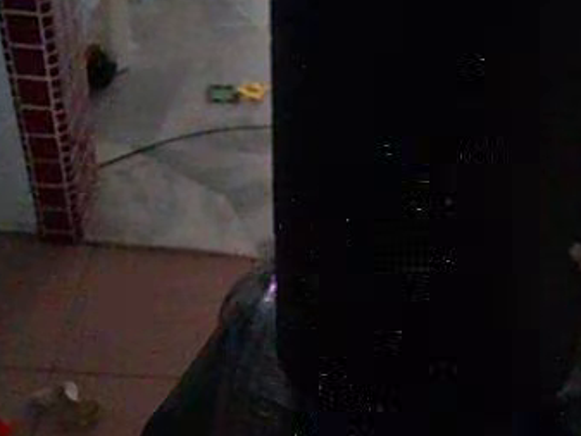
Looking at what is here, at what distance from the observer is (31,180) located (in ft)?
3.689

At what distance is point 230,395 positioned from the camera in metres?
0.061

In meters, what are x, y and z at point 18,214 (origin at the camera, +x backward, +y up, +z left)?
(-1.184, 0.005, 0.453)

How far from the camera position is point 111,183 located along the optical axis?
1326mm

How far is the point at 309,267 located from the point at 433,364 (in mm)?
13

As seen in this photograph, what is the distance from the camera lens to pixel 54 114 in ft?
3.421

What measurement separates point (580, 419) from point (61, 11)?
1.042m

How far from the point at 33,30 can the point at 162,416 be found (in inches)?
39.01

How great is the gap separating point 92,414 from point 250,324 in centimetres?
96.0

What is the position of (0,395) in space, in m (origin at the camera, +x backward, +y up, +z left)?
(-0.966, -0.244, 0.396)

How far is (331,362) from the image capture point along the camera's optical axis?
0.060 metres

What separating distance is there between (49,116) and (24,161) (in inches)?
4.17

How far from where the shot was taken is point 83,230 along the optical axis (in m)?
1.217

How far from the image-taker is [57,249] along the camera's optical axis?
46.64 inches

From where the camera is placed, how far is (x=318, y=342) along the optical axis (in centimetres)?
6.1

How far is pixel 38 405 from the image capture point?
37.80 inches

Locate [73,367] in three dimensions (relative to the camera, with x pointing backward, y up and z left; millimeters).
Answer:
(-1011, -216, 312)
